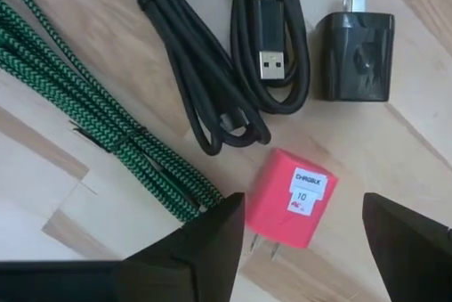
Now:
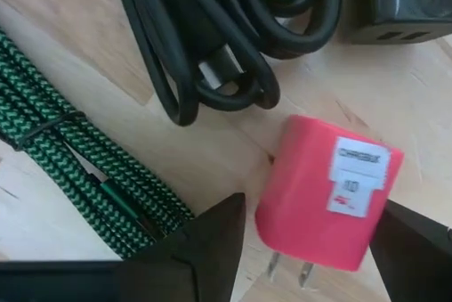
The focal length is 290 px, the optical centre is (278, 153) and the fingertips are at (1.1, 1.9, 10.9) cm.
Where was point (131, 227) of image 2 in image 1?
[180, 198]
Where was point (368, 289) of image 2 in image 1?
[319, 258]
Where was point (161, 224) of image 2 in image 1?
[200, 200]
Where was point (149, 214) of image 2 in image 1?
[192, 193]
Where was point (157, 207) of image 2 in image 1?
[198, 189]
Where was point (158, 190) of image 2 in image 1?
[198, 178]
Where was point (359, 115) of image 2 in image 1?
[324, 146]
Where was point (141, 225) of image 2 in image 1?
[186, 198]
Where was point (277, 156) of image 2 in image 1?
[262, 173]
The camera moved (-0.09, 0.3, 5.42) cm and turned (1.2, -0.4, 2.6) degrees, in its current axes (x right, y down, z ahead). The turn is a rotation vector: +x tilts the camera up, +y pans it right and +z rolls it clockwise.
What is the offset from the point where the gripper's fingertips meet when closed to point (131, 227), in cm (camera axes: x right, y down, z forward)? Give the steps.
In image 1: (180, 198)
Lens distortion: small
With the camera's turn undone = (180, 198) rotated by (-1.2, 0.4, -2.6) degrees = (184, 208)
Parallax in x = 184 - 131 = 53 px
Pixels from centre = 184 - 278 = -94 px
Depth = (focal length * move right - pixels from centre * move ahead) / parallax = (290 * (-0.09) - (-94) * 5.42) / 53 = (-26.1 - (-509.48)) / 53 = 483.38 / 53 = 9.1 cm
Right of the camera = (x - centre x) * depth / focal length = (131 - 278) * 9.1 / 290 = -4.6 cm
Down from the camera = (y - centre y) * depth / focal length = (227 - 153) * 9.1 / 290 = 2.3 cm
From the fingertips = (right, down, depth) - fingertips = (-4.6, 2.3, 9.1) - (1.1, 1.9, 10.9) = (-5.7, 0.4, -1.8) cm
If I closed now, would that point be between the fingertips? no
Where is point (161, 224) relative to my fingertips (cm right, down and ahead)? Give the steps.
In image 1: (200, 200)
Lens distortion: small
With the camera's turn undone = (200, 200) rotated by (-1.2, 0.4, -2.6) degrees = (204, 210)
Parallax in x = 204 - 161 = 43 px
Pixels from centre = 204 - 278 = -74 px
Depth = (focal length * move right - pixels from centre * move ahead) / parallax = (290 * (-0.09) - (-74) * 5.42) / 43 = (-26.1 - (-401.08)) / 43 = 374.98 / 43 = 8.7 cm
Right of the camera = (x - centre x) * depth / focal length = (161 - 278) * 8.7 / 290 = -3.5 cm
Down from the camera = (y - centre y) * depth / focal length = (224 - 153) * 8.7 / 290 = 2.1 cm
From the fingertips = (right, down, depth) - fingertips = (-3.5, 2.1, 8.7) - (1.1, 1.9, 10.9) = (-4.6, 0.2, -2.2) cm
If I closed now, would that point be between the fingertips? maybe
